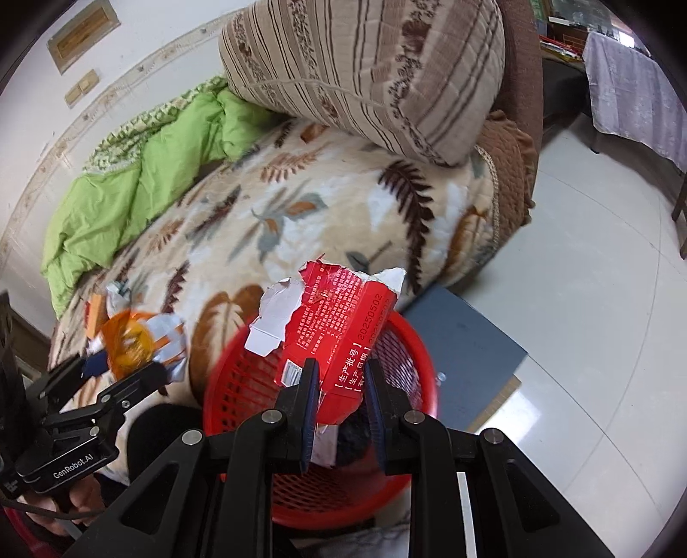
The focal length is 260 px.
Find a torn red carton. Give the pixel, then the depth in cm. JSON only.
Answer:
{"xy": [339, 326], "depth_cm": 13.4}

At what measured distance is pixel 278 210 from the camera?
0.376m

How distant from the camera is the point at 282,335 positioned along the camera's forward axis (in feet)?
0.507

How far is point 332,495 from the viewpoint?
0.203m

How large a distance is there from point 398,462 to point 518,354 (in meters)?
0.350

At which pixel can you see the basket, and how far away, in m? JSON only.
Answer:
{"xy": [241, 386], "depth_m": 0.253}

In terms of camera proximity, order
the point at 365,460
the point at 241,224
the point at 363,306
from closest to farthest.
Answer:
the point at 363,306, the point at 365,460, the point at 241,224

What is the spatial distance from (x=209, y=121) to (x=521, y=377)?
1.130m

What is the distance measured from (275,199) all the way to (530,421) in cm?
70.3

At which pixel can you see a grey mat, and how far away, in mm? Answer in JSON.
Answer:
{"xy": [463, 344], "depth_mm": 348}

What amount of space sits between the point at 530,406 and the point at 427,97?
632 mm

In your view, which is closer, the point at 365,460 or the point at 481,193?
the point at 365,460

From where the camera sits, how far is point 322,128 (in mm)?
562

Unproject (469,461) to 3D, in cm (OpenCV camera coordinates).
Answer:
(3.8, 4.8, 5.9)

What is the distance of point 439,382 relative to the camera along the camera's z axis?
13.01 inches

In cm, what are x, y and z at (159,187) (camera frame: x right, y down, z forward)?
(-56.1, -34.0, 63.3)

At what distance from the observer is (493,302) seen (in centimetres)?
62.7

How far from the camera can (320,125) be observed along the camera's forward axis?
0.584 meters

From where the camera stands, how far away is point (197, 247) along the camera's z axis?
0.416 meters

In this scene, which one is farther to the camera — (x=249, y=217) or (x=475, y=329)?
(x=249, y=217)
